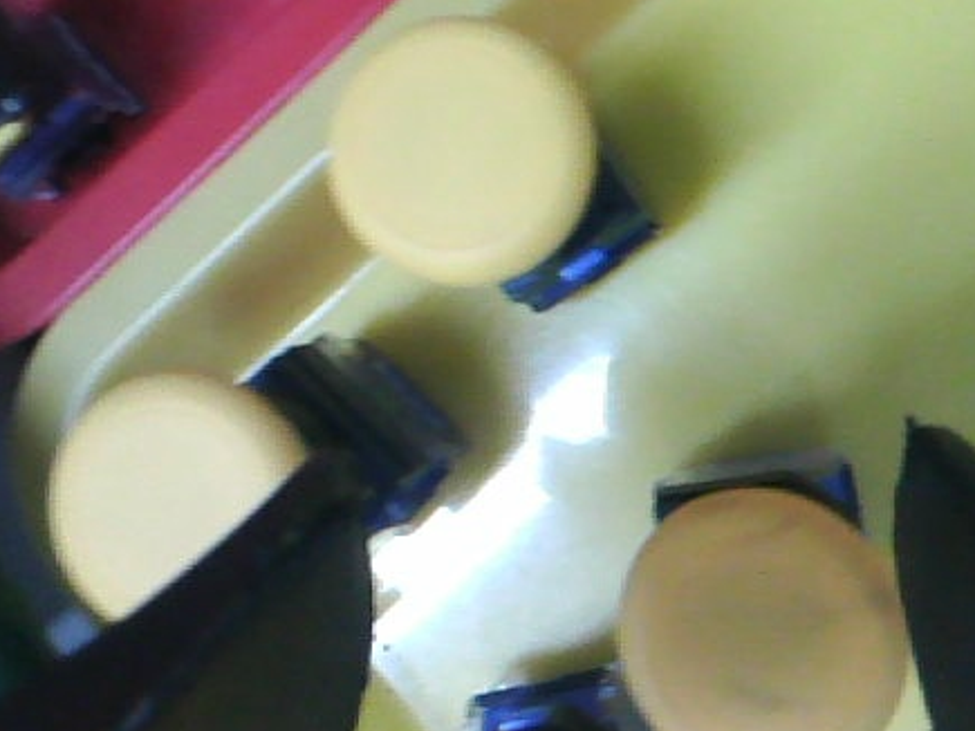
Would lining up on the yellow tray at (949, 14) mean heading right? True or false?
true
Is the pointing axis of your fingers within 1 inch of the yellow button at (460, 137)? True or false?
false
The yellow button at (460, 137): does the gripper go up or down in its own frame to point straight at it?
up
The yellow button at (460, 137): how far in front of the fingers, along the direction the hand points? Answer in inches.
1.9 inches
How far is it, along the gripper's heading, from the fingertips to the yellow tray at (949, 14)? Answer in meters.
0.118 meters
